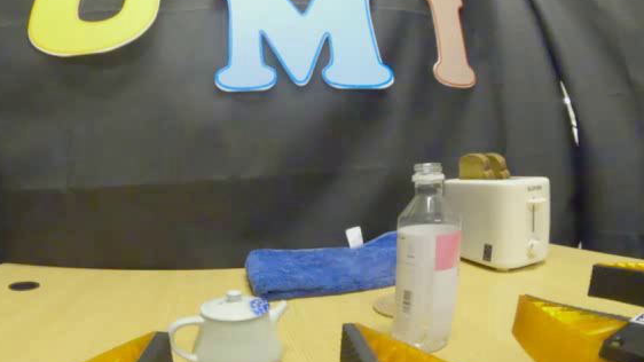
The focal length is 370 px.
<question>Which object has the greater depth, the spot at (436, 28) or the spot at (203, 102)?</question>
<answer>spot at (436, 28)</answer>
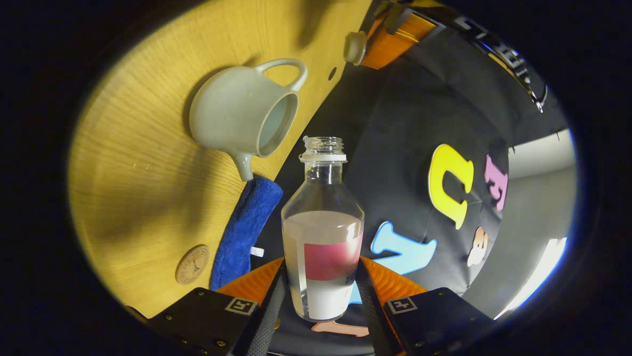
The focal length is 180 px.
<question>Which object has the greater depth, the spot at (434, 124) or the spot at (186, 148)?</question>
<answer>spot at (434, 124)</answer>
